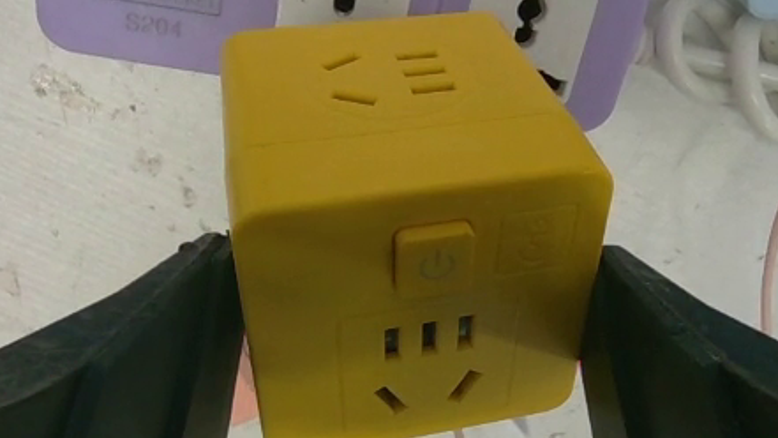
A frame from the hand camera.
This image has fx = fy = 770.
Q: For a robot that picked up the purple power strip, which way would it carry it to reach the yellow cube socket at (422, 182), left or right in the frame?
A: right
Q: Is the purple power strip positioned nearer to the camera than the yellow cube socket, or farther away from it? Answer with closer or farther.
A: farther
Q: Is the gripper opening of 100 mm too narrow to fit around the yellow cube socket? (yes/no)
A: no
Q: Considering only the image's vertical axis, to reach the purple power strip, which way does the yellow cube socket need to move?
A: up
